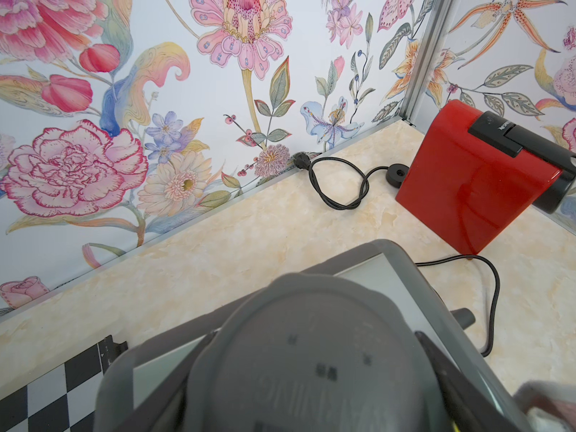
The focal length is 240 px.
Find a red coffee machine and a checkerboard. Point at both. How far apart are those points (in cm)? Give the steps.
Red coffee machine: at (484, 168), depth: about 36.5 cm
Checkerboard: at (52, 405), depth: about 27.4 cm
Gap across the image: about 61.4 cm
Depth gap = 36.5 - 27.4 = 9.1 cm
Total distance = sqrt(gap across the image^2 + depth gap^2) = sqrt(61.4^2 + 9.1^2) = 62.1 cm
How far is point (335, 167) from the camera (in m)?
0.581
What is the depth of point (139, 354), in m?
0.109
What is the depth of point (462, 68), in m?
0.603
